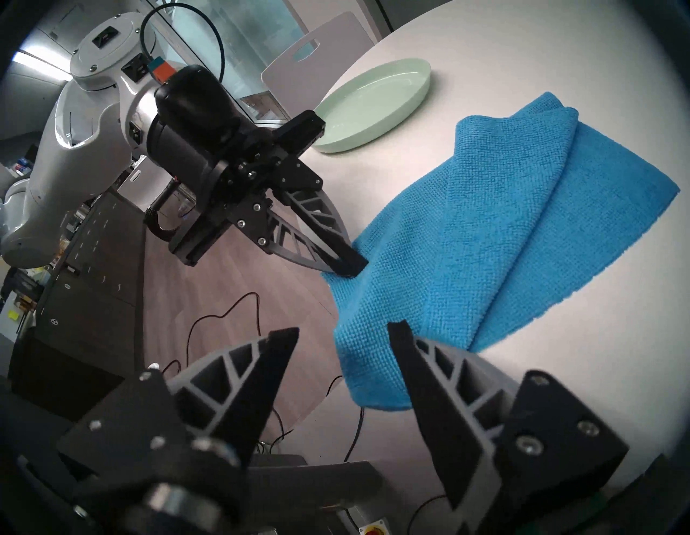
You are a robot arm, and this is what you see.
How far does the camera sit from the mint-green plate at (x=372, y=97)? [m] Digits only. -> 0.348
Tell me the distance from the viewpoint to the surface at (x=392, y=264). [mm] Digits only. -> 170
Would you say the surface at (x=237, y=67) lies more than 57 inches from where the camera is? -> Yes
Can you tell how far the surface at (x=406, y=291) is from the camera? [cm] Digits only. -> 15.8
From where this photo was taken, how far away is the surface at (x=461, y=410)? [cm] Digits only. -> 6.1
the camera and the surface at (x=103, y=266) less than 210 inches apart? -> Yes
